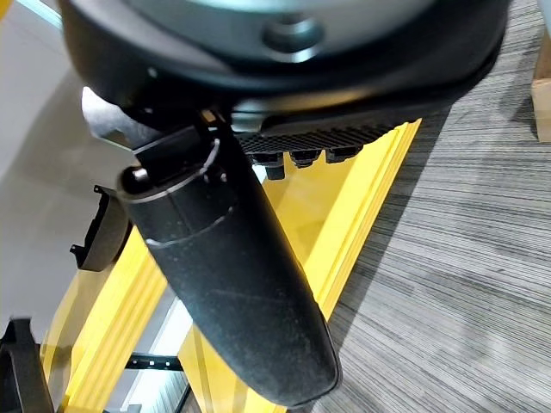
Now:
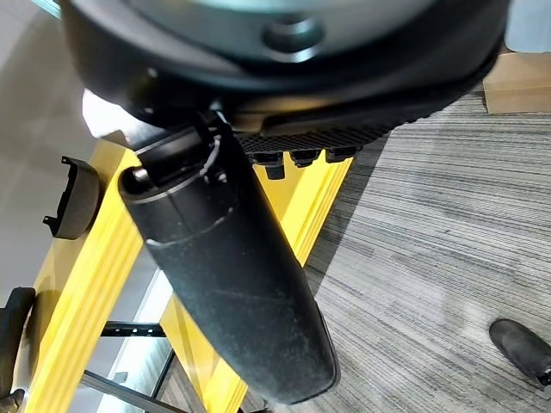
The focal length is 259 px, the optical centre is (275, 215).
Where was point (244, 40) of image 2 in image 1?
on the gripper
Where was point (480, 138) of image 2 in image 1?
[532, 168]
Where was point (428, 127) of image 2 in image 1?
[470, 156]
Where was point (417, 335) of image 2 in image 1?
[471, 391]
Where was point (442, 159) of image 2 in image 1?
[489, 190]
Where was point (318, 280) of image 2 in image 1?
[350, 318]
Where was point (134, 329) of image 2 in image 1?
[151, 362]
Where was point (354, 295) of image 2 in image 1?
[392, 339]
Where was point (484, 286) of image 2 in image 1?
[548, 336]
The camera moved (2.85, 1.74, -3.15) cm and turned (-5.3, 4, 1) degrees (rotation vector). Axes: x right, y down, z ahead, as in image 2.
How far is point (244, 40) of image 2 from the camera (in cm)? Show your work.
Same point in image 1: it moves with the camera, so can't triangulate
Depth ~ 4.6 cm
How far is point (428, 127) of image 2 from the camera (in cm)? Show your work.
Same point in image 1: (470, 156)
Lens distortion: small
With the camera's turn undone = (470, 156) rotated by (5.3, -4, -1) degrees = (446, 131)
Parallax in x = 446 - 428 = 18 px
Pixels from centre = 446 - 275 = 171 px
Depth = (focal length * move right - pixels from centre * move ahead) / parallax = (259 * 2.85 - 171 * (-3.15)) / 18 = (738.15 - (-538.65)) / 18 = 1276.8 / 18 = 70.9 cm
